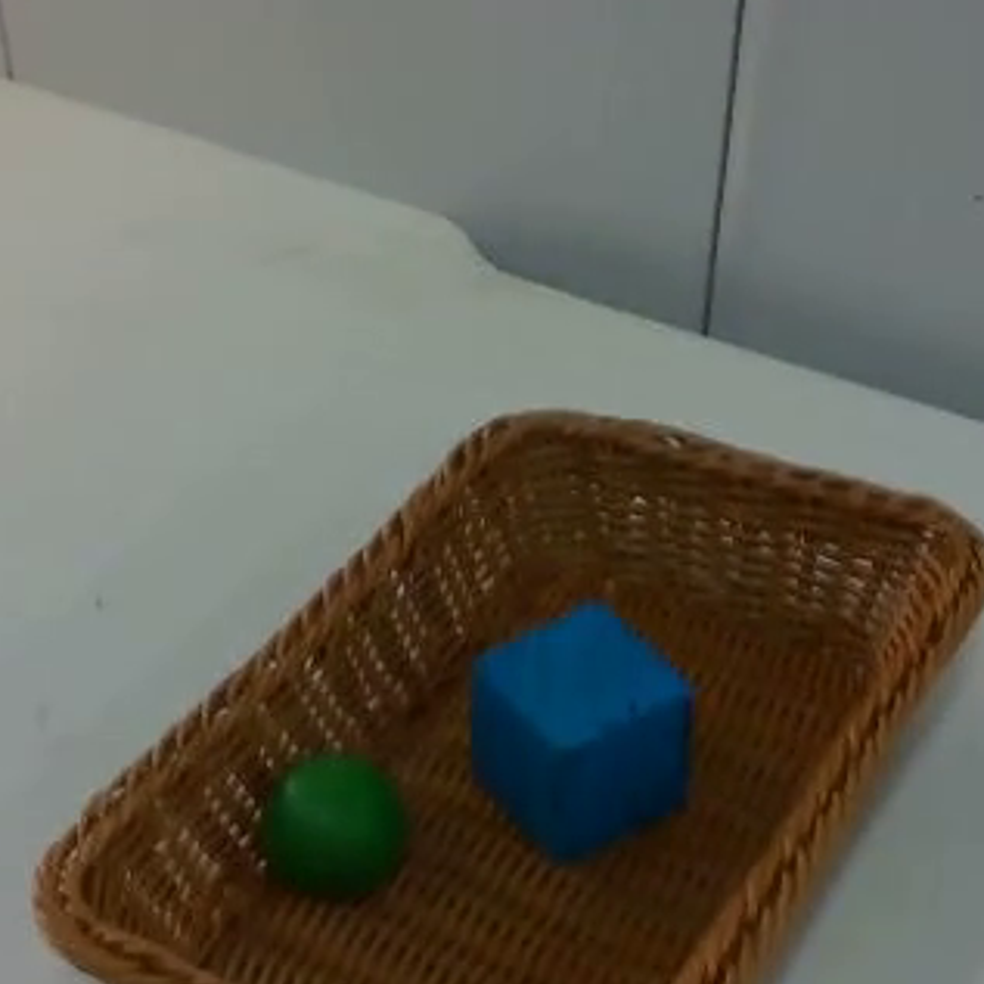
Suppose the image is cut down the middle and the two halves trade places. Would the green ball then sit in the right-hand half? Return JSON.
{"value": "yes"}
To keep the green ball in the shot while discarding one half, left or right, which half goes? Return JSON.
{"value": "right"}
